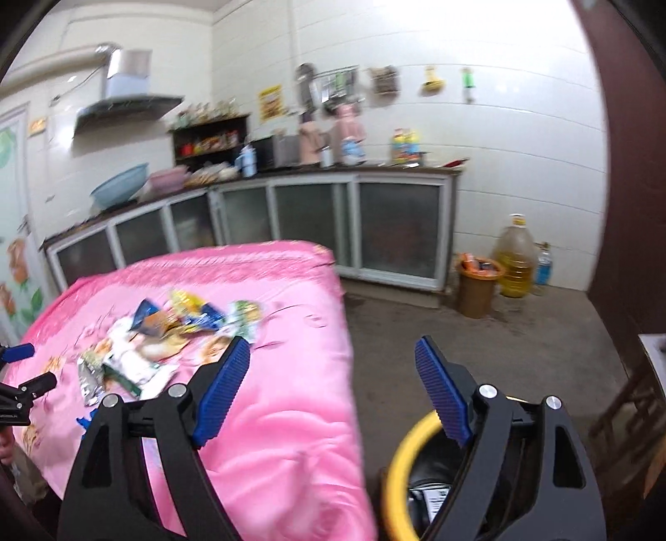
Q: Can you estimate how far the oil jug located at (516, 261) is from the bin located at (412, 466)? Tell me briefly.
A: Close to 149 cm.
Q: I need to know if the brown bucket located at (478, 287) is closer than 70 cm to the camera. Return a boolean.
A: False
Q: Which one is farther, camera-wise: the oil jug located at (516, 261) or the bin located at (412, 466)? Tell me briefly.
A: the oil jug
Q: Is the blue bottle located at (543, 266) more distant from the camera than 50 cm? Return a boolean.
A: True
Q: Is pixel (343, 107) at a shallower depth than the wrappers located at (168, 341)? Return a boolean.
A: False
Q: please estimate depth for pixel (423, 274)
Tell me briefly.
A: 129 cm or so.
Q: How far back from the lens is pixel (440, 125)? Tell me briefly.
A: Approximately 137 cm.
